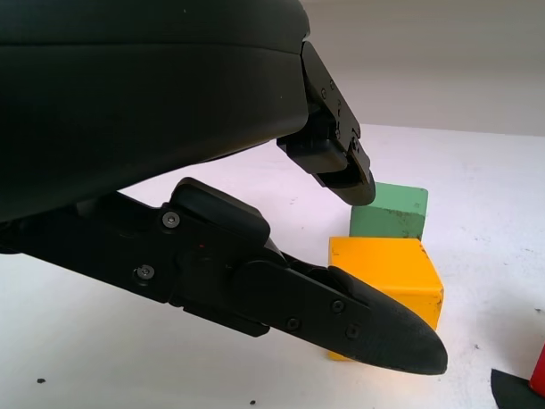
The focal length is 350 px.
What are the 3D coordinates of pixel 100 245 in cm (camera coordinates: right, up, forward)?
(-3.7, -0.9, 7.5)

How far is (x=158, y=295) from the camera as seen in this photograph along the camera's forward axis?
0.081m

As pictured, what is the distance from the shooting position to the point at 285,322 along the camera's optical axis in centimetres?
9.0

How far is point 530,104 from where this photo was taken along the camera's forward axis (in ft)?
1.596

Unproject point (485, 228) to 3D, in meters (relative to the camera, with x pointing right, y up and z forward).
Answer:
(0.172, -0.019, 0.279)

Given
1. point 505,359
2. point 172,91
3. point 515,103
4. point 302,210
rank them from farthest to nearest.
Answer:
point 515,103 → point 302,210 → point 505,359 → point 172,91

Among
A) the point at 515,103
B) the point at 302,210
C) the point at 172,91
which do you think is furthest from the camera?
the point at 515,103

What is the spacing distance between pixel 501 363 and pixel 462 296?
1.84 inches

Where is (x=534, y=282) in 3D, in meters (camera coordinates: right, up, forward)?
(0.165, -0.049, 0.217)

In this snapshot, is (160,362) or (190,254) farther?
(160,362)

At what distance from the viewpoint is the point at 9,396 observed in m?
0.161

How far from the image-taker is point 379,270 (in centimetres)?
15.9

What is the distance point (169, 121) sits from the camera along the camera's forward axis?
0.182ft

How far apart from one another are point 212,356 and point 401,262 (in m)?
0.104

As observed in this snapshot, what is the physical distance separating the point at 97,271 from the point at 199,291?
23mm

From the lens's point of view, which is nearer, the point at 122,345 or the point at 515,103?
the point at 122,345

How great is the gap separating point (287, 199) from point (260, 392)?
0.214 meters

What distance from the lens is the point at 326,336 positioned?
3.60 inches

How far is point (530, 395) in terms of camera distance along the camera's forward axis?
0.492 feet

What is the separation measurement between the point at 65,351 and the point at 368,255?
164 mm

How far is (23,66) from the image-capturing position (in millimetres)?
45

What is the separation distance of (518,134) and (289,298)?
560 millimetres
